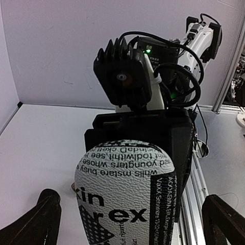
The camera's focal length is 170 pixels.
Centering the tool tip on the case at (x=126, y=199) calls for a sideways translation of 2 mm to the left.
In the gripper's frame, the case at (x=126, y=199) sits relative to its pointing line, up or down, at 15 mm up.
